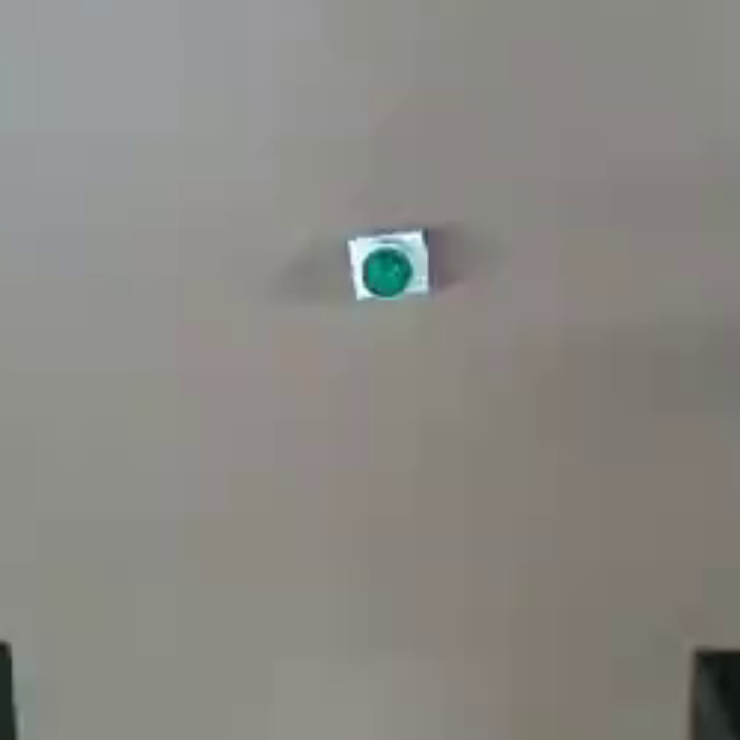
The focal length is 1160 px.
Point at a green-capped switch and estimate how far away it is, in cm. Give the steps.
Location: (387, 260)
Edges: (351, 270), (425, 262)
Size in pixels = √((425 − 351)² + (270 − 262)²) = 74 px
Actual size ≈ 3.7 cm
Distance = focal length × actual size ÷ size in pixels = 1160 × 3.7 ÷ 74 = 58.0 cm
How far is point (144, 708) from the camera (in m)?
0.656
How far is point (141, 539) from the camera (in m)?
0.641
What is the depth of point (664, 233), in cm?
61.3
